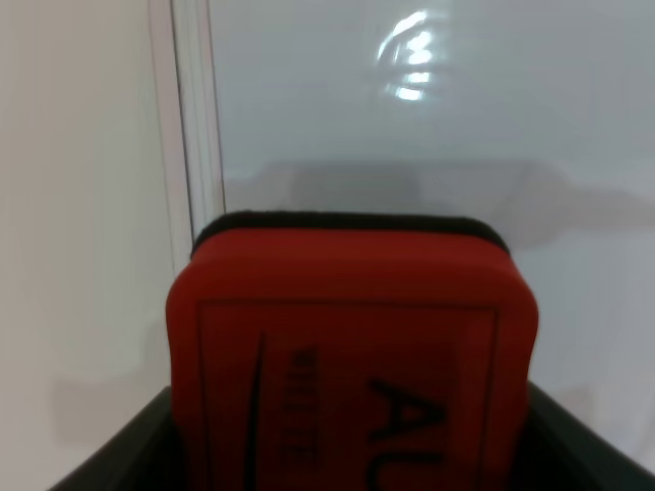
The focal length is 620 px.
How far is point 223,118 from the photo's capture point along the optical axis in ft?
0.54

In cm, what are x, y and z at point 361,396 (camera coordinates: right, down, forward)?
(0.5, 2.3, 9.3)

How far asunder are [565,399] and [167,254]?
11.9 centimetres

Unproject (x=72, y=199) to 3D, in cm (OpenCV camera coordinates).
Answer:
(-6.8, -1.1, 16.9)

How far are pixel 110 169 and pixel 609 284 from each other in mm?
139

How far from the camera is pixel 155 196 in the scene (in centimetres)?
16.9

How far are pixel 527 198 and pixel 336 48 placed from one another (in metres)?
0.07

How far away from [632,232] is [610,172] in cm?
1.8

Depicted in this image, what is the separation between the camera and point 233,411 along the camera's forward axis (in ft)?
0.31

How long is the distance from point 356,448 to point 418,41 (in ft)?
0.36

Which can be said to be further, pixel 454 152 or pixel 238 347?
pixel 454 152

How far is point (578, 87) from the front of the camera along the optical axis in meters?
0.16

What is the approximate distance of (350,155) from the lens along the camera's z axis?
167 millimetres

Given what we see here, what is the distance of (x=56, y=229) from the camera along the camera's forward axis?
170 mm

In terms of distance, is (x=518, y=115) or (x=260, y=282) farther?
(x=518, y=115)

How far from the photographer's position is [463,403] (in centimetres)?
9.3

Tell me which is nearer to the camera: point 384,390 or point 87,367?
point 384,390

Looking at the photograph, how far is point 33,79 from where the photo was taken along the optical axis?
16.3 centimetres

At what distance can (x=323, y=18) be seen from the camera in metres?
0.16

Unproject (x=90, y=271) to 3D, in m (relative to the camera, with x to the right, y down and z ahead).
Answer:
(-0.065, 0.008, 0.172)

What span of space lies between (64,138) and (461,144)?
0.345ft
